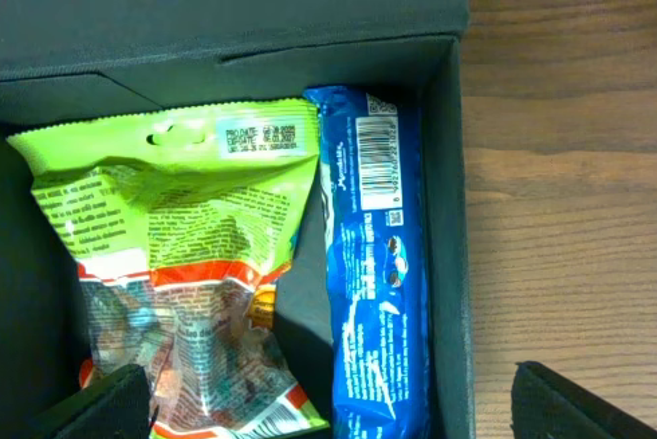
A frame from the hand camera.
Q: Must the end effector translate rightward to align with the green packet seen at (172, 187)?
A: No
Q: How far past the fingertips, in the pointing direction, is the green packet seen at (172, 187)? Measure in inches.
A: 4.1 in
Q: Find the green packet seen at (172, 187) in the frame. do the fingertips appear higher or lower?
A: Lower
